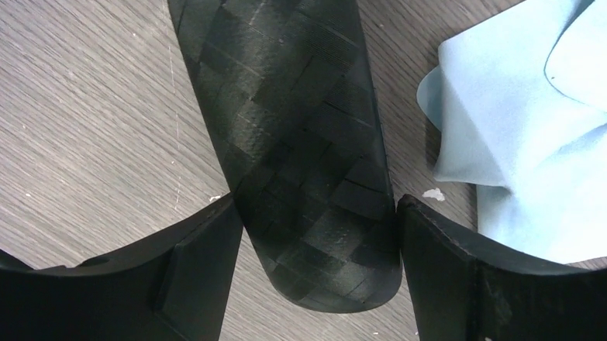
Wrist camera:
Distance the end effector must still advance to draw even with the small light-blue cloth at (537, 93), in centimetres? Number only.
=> 2.1
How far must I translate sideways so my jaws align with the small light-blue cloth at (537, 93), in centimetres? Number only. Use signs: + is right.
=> 8.6
